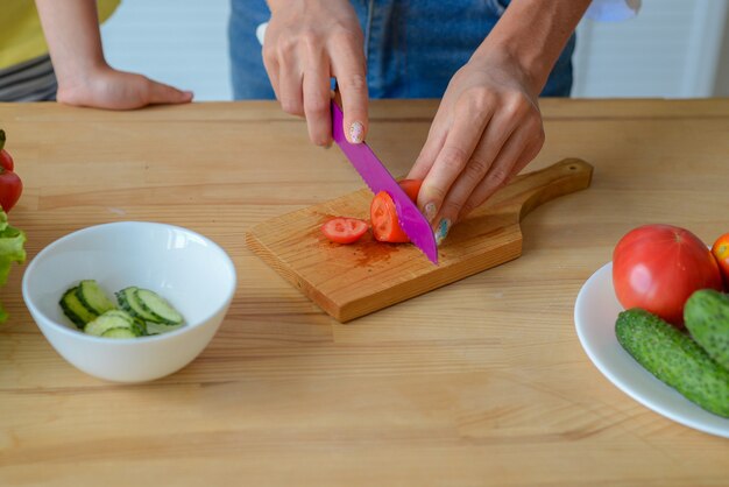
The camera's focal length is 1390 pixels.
the purple knife distance from lens	44.1 inches
camera depth of the cucumber slice in bowl @ [113, 323]	36.7 inches
distance the purple knife @ [387, 185] to the white ceramic bowl @ [125, 268]	9.0 inches
deeper of the spot at pixel [21, 141] and the spot at pixel [440, 261]	The spot at pixel [21, 141]
d(the spot at pixel [213, 273], the spot at pixel [21, 141])	14.8 inches
